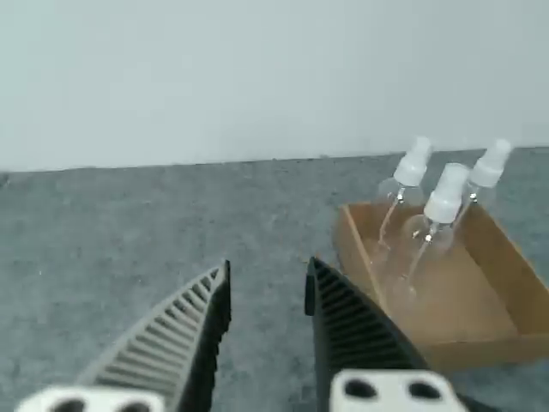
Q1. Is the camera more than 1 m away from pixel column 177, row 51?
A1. no

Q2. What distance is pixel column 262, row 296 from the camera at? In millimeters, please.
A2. about 381 mm

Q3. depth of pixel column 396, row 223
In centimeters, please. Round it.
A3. about 42 cm

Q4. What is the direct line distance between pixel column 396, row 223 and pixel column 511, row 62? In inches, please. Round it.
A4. about 12 in

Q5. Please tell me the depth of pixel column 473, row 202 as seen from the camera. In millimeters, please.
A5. about 415 mm

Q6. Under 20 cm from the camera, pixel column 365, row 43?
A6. no

